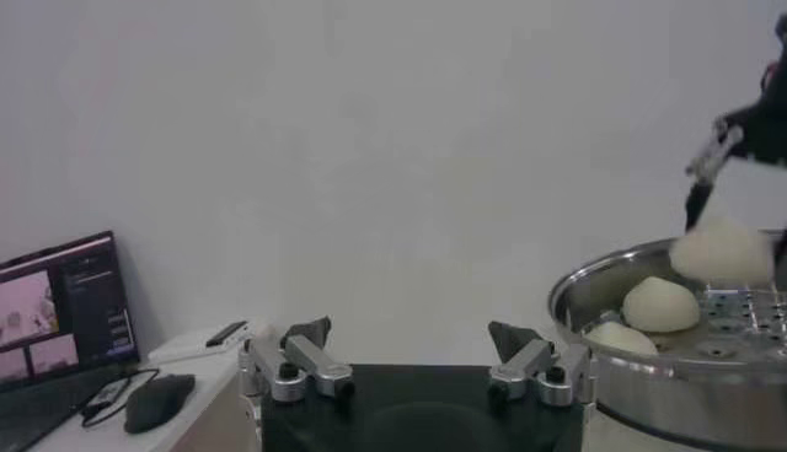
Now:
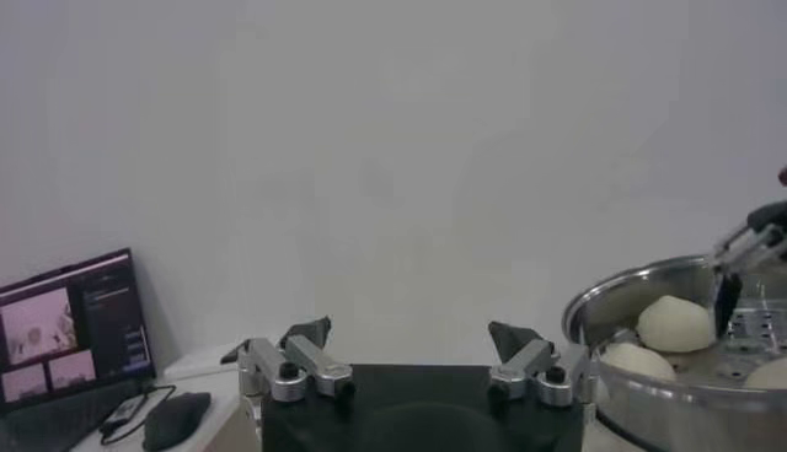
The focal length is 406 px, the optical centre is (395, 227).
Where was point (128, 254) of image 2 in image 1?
[110, 237]
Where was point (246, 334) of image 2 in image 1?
[232, 318]
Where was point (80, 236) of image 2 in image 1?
[60, 218]
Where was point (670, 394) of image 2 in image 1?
[652, 369]
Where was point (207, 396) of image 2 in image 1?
[191, 377]
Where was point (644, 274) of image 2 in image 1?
[630, 256]
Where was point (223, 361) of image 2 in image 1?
[208, 345]
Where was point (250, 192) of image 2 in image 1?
[235, 173]
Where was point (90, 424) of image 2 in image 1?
[72, 407]
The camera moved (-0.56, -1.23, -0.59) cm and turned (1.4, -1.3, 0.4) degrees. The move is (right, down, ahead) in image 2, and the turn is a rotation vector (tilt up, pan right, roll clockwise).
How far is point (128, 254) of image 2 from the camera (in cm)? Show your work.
In image 1: (110, 237)
Lens distortion: small
With the camera's turn undone = (110, 237) rotated by (-1.4, 1.3, -0.4) degrees = (123, 249)
Disparity in x = 123 - 128 = -5 px, too small to triangulate
Depth ~ 77.9 cm
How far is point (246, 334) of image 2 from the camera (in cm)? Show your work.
In image 1: (232, 318)
Lens distortion: small
With the camera's turn undone = (232, 318) rotated by (-1.4, 1.3, -0.4) degrees = (242, 329)
Disparity in y = 329 - 334 = -5 px, too small to triangulate
Depth ~ 78.4 cm
